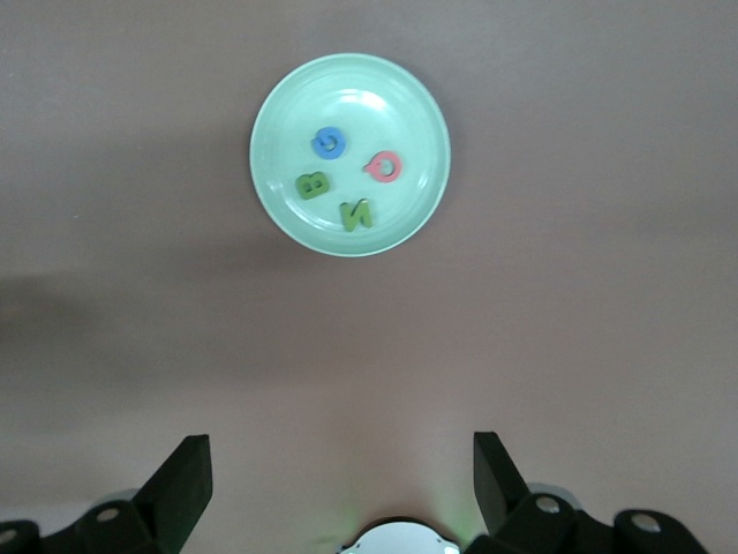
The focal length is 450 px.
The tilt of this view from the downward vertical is 22 degrees.
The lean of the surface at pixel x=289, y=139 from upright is 82 degrees.
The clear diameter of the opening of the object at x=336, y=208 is 19 cm.
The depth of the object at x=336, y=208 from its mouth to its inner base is 2 cm.
